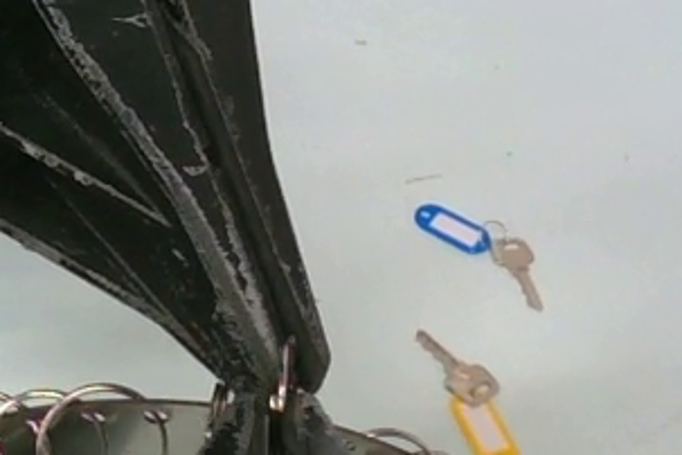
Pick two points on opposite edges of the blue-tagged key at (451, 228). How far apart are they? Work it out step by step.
Physical size ≈ 4.9 cm
Edge pixels: (417, 211), (489, 247)
Size in pixels = √((489 − 417)² + (247 − 211)²) = 80 px
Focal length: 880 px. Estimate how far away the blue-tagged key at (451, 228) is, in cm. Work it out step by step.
Depth = focal length × physical size ÷ size in pixels = 880 × 4.9 ÷ 80 = 53.9 cm
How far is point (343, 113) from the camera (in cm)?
58.9
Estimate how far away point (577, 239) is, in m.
0.537
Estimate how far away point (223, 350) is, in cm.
15.5
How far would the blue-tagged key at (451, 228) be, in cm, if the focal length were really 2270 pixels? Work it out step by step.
Depth = focal length × physical size ÷ size in pixels = 2270 × 4.9 ÷ 80 = 139.0 cm
